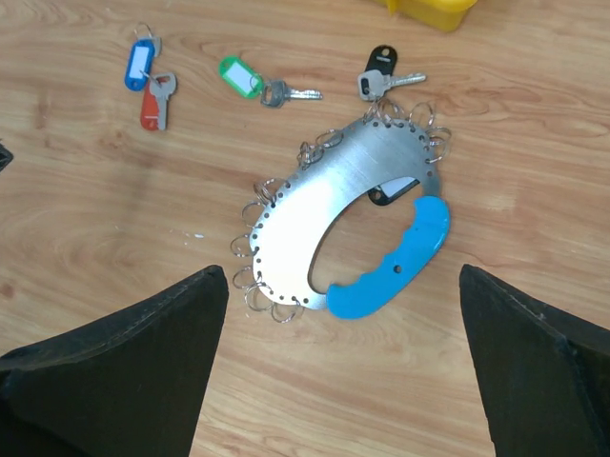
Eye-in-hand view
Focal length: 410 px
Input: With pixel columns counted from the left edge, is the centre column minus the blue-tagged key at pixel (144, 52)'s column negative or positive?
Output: positive
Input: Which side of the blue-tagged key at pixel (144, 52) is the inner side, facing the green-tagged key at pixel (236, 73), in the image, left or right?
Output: right
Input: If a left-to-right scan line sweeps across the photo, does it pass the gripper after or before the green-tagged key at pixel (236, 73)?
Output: after
